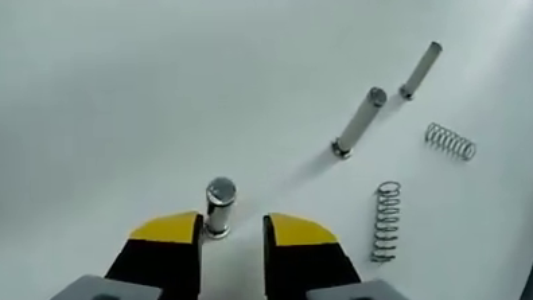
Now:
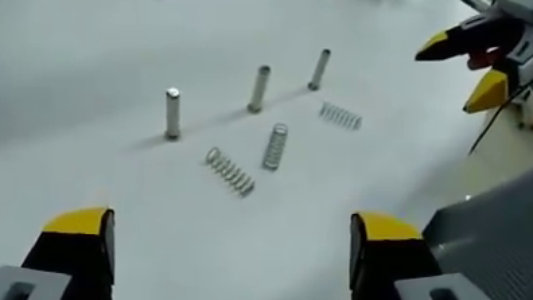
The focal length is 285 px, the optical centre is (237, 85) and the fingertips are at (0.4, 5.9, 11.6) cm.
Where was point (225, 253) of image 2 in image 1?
out of view
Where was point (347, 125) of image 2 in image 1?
[458, 155]
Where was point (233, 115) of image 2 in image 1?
[313, 165]
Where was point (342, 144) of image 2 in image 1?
[460, 191]
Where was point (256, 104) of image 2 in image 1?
[347, 143]
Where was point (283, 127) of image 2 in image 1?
[393, 185]
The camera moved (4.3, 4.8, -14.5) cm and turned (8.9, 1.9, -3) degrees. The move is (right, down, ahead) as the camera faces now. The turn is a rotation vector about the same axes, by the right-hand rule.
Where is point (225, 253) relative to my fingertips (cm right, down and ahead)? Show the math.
Match in image 1: out of view, so can't triangulate
Estimated depth ≈ 19.2 cm
Right of the camera ≈ -0.9 cm
Down from the camera ≈ 12.9 cm
From the fingertips = (right, down, depth) - fingertips = (-0.9, 12.9, 19.2) - (0.4, 5.9, 11.6) = (-1.3, 7.0, 7.6) cm
If I closed now, would that point be between the fingertips? no
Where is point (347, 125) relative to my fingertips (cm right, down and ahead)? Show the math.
Match in image 1: (458, 155)
Lens distortion: too large to triangulate
Estimated depth ≈ 32.6 cm
Right of the camera ≈ 13.4 cm
Down from the camera ≈ 4.9 cm
From the fingertips = (right, down, depth) - fingertips = (13.4, 4.9, 32.6) - (0.4, 5.9, 11.6) = (13.0, -1.0, 21.0) cm
If I closed now, would that point be between the fingertips? no
